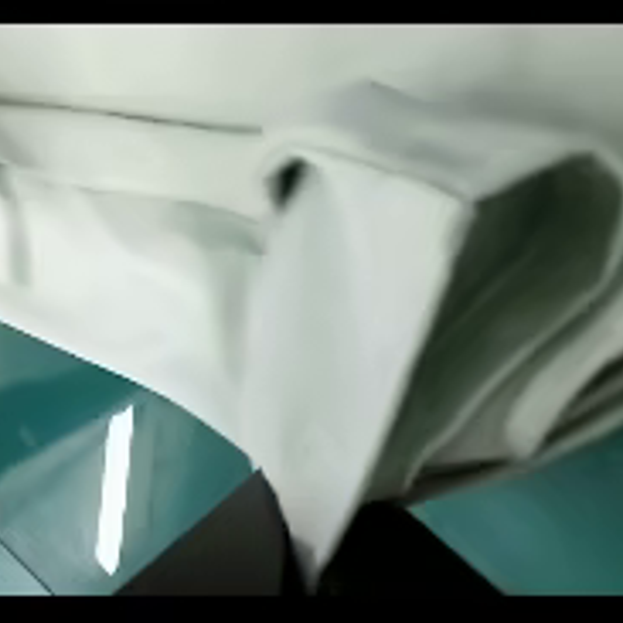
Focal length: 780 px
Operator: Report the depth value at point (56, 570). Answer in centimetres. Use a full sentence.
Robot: Point (56, 570) sits 53.8 cm from the camera.
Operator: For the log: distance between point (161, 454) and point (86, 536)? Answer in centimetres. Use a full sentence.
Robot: The 3D distance between point (161, 454) and point (86, 536) comes to 12.4 cm.
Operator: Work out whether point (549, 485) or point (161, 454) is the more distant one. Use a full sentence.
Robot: Checking point (549, 485) against point (161, 454), the farther from the camera turns out to be point (161, 454).
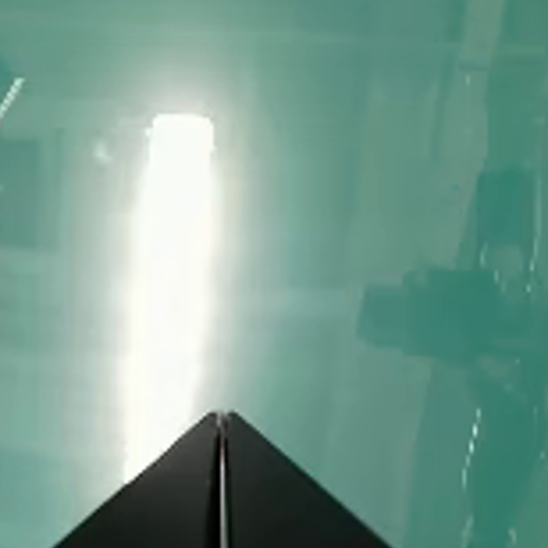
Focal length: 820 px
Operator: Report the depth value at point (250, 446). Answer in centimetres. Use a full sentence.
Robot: Point (250, 446) sits 14.5 cm from the camera.
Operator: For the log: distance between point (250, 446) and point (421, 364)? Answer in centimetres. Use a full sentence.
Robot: The 3D distance between point (250, 446) and point (421, 364) comes to 19.4 cm.
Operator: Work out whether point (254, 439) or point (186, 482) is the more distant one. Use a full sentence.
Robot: Checking point (254, 439) against point (186, 482), the farther from the camera turns out to be point (254, 439).
